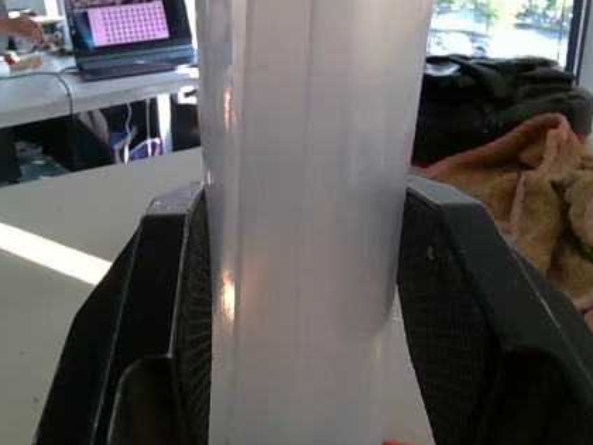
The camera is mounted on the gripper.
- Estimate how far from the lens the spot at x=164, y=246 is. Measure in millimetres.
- About 72 millimetres.
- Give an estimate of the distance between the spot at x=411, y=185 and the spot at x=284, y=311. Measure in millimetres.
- About 28 millimetres.
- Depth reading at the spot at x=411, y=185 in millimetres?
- About 90 millimetres.
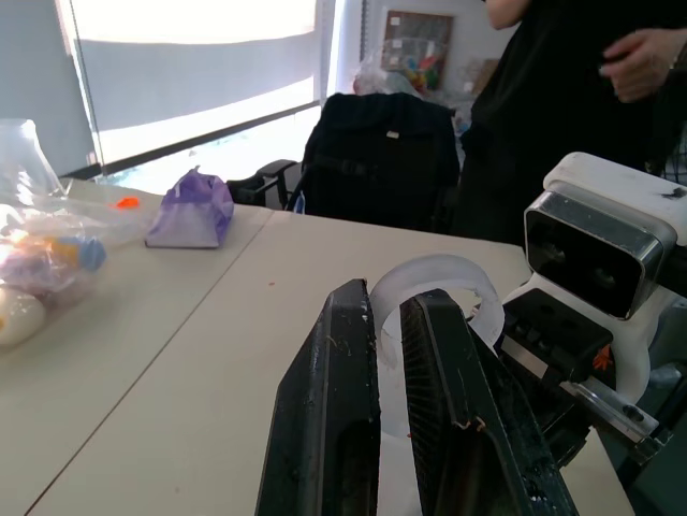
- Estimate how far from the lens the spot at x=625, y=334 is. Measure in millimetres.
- About 145 millimetres.
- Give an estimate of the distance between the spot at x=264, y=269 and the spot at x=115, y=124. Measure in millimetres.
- About 696 millimetres.
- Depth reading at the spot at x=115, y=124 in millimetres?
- About 974 millimetres.
